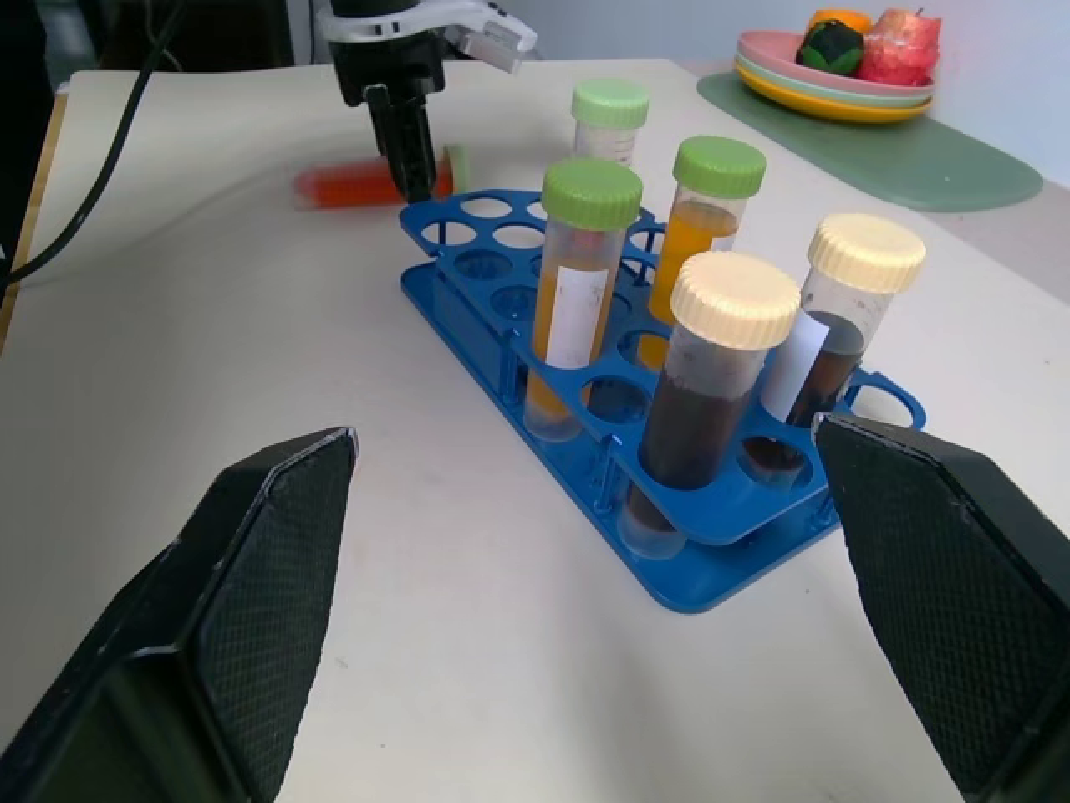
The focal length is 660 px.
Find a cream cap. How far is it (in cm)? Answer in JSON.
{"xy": [733, 300], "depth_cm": 17.5}
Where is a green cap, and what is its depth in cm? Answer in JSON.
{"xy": [589, 193], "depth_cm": 21.6}
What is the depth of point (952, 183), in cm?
55.8
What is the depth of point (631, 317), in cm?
29.1
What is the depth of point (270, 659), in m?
0.069
